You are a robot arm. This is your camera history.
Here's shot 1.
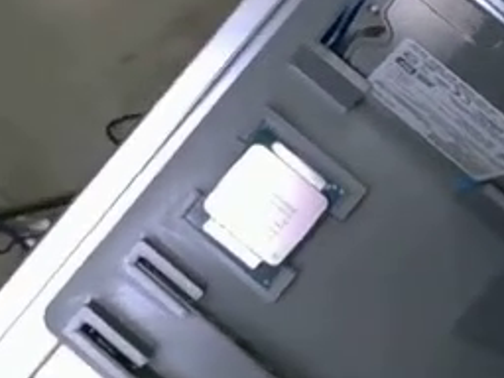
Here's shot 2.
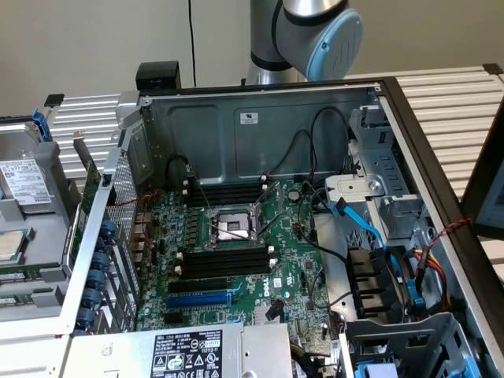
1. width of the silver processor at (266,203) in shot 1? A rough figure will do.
~4 cm
